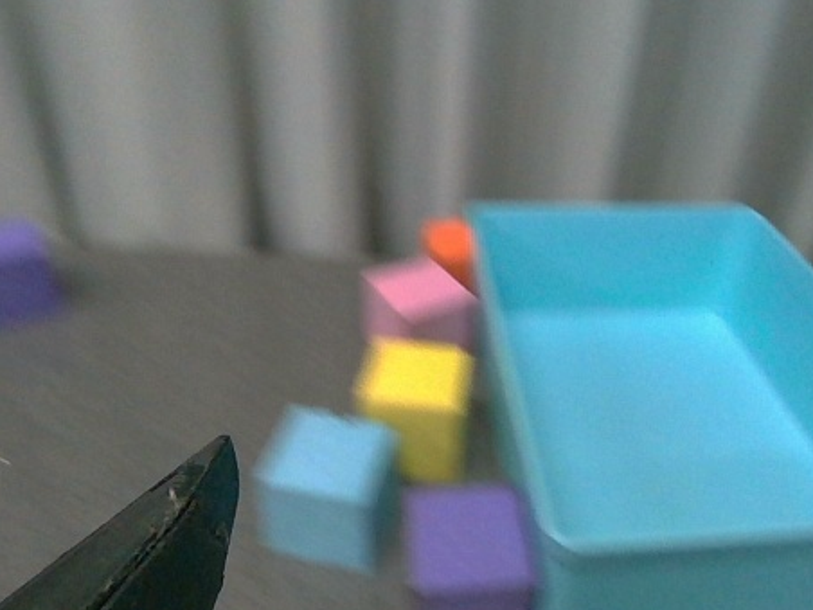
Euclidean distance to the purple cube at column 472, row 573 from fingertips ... 10.0 in
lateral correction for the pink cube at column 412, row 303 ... left
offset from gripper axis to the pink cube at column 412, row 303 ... left 1.6 in, down 7.0 in
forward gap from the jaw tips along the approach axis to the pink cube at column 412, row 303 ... 13.4 in
